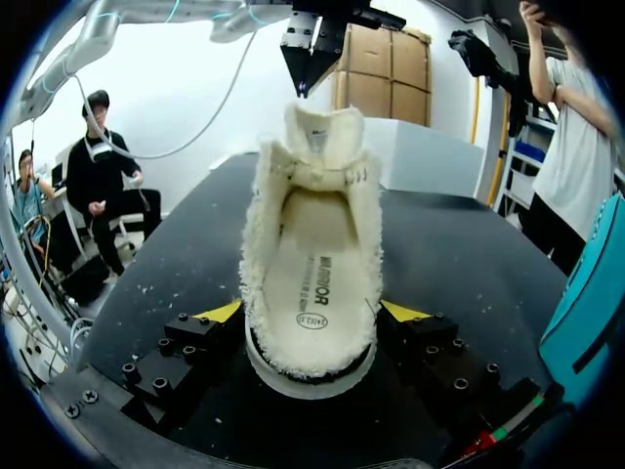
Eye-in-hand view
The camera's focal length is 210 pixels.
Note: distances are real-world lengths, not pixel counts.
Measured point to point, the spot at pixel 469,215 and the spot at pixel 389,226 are 8.6 inches apart.
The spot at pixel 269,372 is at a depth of 3.1 inches.
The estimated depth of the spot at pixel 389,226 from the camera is 10.1 inches.
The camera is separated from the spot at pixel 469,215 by 12.5 inches.
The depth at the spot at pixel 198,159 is 55.9 inches.
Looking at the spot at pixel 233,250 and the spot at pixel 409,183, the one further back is the spot at pixel 409,183.
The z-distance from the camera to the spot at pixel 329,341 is 3.7 inches.
